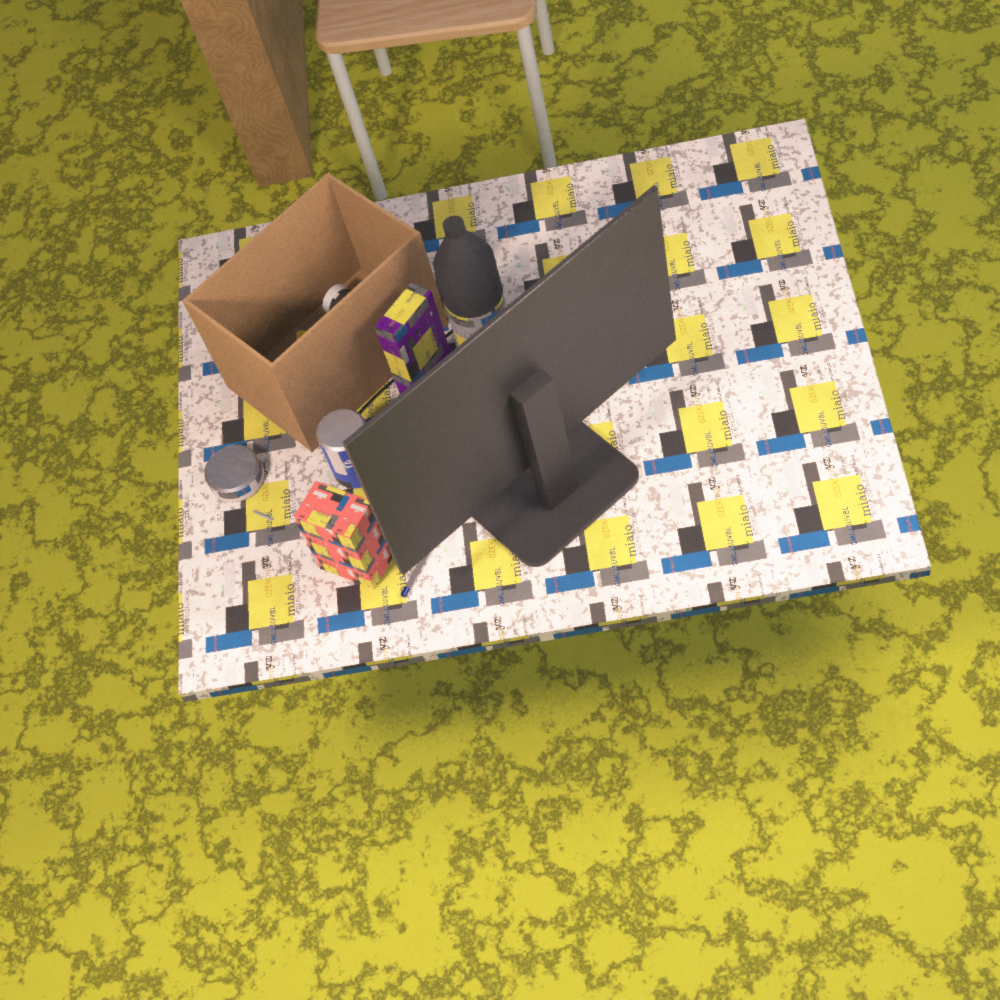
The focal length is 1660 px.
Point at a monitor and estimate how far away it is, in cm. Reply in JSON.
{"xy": [525, 406], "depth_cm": 215.8}
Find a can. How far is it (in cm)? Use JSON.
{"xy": [234, 473], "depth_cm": 247.2}
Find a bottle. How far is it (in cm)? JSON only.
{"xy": [467, 279], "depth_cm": 232.9}
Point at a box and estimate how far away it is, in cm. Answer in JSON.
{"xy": [412, 336], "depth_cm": 239.6}
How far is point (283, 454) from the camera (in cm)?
251.9
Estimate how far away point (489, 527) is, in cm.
238.0
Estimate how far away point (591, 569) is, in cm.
232.8
